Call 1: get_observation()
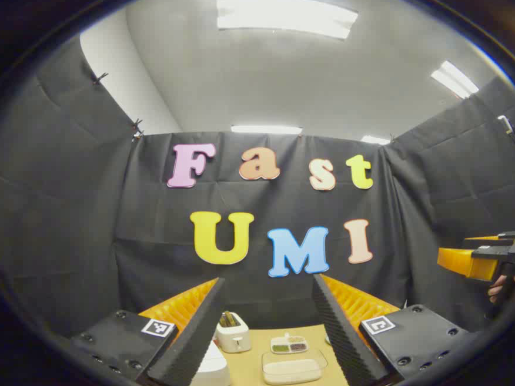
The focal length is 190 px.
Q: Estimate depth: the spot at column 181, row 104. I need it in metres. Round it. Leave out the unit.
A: 2.7
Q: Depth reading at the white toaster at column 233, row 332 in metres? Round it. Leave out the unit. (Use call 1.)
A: 0.6
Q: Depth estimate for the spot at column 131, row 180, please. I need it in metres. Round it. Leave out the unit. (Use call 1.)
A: 1.1
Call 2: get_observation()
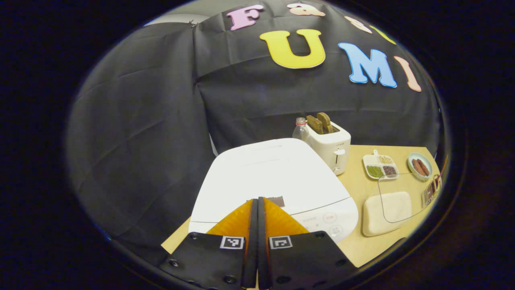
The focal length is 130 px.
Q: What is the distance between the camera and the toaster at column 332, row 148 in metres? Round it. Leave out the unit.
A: 0.4
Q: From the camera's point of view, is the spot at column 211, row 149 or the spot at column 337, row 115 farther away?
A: spot at column 211, row 149
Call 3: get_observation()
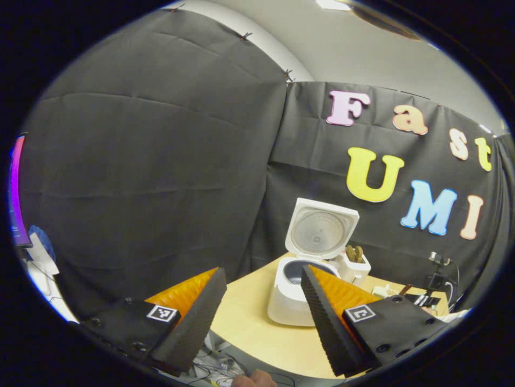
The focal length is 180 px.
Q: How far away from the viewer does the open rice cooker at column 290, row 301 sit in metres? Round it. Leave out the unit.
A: 0.4
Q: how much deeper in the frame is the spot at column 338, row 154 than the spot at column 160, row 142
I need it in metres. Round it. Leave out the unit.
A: 0.4
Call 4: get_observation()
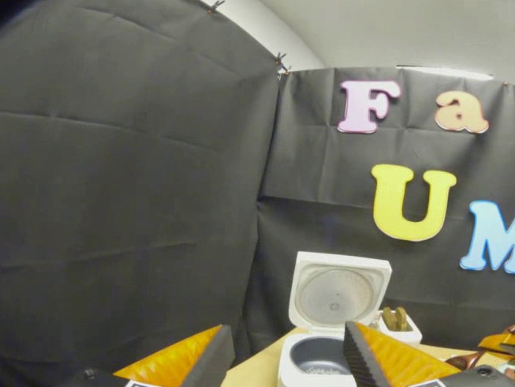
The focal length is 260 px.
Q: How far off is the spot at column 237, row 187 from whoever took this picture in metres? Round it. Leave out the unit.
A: 1.2
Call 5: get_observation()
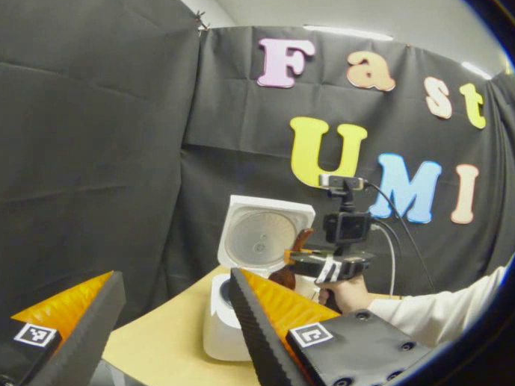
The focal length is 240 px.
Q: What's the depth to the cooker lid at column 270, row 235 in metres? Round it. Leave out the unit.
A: 0.7
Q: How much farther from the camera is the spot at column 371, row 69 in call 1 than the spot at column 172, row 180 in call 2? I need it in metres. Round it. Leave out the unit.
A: 0.9
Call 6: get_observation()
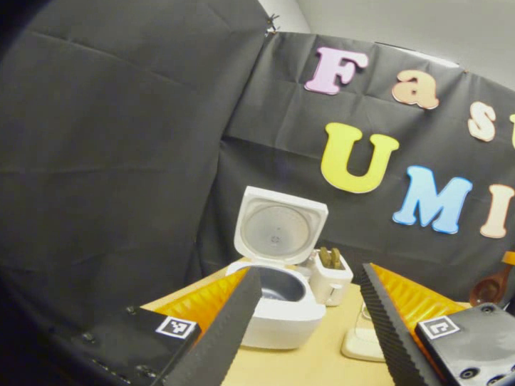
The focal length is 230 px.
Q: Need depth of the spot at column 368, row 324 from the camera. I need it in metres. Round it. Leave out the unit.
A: 0.6
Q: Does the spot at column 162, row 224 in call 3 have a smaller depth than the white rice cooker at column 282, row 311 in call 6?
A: no
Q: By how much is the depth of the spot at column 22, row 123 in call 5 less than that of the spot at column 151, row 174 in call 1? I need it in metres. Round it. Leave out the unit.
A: 0.8
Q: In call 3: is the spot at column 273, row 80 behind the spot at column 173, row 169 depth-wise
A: yes
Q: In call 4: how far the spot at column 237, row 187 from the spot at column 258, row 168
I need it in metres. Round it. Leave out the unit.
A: 0.2
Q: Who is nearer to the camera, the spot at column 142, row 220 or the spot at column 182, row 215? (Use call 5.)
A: spot at column 142, row 220
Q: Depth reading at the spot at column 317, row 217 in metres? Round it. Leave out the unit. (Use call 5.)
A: 1.1
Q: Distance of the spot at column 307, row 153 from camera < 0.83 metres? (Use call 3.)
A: no
